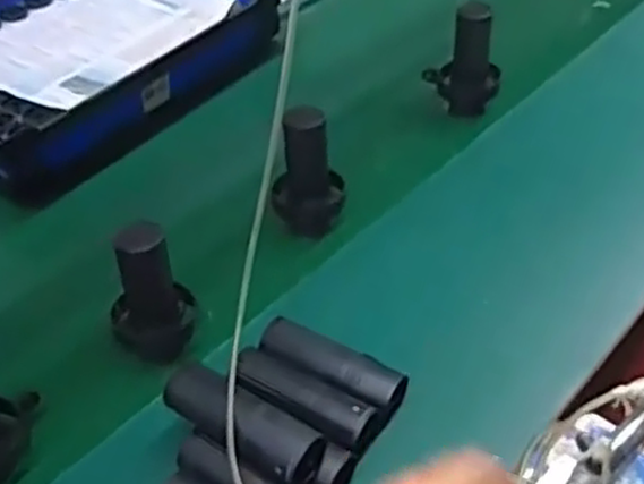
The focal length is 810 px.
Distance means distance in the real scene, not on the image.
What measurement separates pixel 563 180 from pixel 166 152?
58.9 cm

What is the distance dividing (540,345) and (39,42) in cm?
102.1

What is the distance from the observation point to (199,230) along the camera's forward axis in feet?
3.599

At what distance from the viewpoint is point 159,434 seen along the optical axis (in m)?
0.845

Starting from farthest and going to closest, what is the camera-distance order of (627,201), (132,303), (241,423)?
(627,201), (132,303), (241,423)

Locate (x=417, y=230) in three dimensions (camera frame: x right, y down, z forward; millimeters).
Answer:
(121, -12, 1056)

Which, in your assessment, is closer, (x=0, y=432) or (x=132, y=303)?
(x=0, y=432)

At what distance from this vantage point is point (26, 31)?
1501 millimetres

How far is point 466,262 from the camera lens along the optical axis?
1044 millimetres

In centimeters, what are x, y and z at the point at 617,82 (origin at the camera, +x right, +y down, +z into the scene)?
(46.3, -24.7, 133.0)

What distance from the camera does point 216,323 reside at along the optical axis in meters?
0.973

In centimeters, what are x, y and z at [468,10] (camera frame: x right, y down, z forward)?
(21.1, -33.4, 123.8)

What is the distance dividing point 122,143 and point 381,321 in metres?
0.527

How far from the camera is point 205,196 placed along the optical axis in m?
1.173

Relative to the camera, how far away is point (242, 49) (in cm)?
145.0

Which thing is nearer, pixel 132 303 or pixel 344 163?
pixel 132 303

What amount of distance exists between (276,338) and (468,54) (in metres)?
0.617

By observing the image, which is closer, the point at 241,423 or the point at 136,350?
the point at 241,423

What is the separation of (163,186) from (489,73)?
52.8 centimetres

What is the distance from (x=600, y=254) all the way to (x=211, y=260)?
19.76 inches

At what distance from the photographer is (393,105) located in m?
1.376

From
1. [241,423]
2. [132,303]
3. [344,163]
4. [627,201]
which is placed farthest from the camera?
[344,163]

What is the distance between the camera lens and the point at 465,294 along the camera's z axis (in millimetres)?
1026
